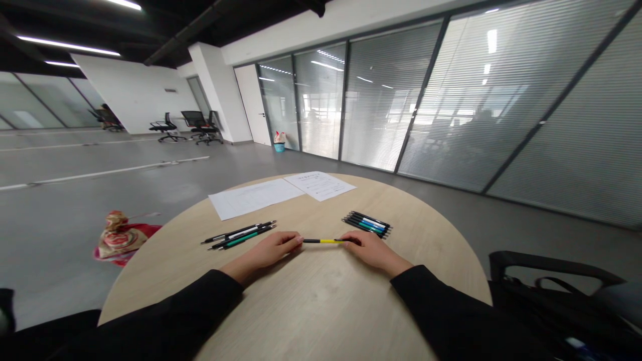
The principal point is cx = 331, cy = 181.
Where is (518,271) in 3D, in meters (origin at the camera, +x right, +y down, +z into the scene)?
(0.650, 0.416, 0.558)

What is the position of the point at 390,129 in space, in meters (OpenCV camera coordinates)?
(2.386, -2.797, 6.548)

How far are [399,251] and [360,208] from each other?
0.691 feet

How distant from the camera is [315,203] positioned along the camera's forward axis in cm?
59.8

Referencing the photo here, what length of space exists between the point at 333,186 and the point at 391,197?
0.836 ft

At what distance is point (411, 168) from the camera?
280.8 centimetres

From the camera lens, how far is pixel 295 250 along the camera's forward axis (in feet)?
1.265

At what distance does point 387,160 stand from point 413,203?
5.615m

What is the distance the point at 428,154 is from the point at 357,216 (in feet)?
12.274

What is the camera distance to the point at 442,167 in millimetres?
3022

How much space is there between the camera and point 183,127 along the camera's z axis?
15.445 feet

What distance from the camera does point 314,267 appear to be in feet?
1.155

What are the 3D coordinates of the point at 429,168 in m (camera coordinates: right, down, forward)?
(1.770, -0.316, 2.921)

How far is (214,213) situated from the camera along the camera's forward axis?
516 mm

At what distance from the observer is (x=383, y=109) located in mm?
6471

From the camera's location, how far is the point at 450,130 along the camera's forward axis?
5.081m
